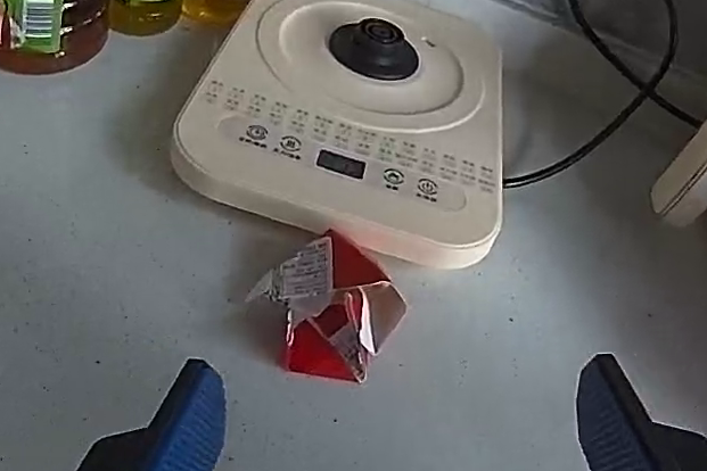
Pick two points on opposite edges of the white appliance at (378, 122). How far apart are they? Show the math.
True size ≈ 17.0 cm
Endpoints: (210, 67), (501, 163)
Apparent size = √((501 - 210)² + (163 - 67)²) = 306 px
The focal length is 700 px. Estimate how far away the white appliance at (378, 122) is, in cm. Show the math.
Depth = focal length · true size / apparent size = 700 · 17.0 / 306 = 38.9 cm
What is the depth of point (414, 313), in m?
0.332
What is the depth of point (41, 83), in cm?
36.2
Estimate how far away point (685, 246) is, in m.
0.439
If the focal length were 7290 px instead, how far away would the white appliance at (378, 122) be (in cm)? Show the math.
Depth = focal length · true size / apparent size = 7290 · 17.0 / 306 = 405.0 cm
